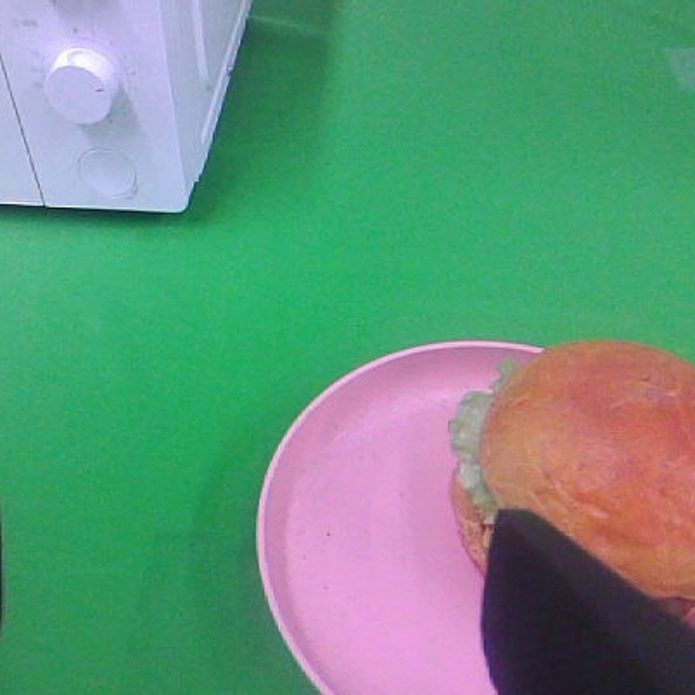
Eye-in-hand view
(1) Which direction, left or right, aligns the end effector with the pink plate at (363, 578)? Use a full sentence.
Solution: The lateral correction needed for the pink plate at (363, 578) is to the right.
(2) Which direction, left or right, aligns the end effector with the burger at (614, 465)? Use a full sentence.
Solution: The lateral correction needed for the burger at (614, 465) is to the right.
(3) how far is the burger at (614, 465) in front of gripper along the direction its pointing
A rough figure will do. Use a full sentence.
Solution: Along the gripper's pointing direction, the burger at (614, 465) lies ahead of the fingertips by 0.15m.
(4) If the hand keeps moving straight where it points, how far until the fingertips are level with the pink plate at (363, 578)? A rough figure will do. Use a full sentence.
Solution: Depth-wise, along the approach, the pink plate at (363, 578) lies in front of the fingers by 0.21m.
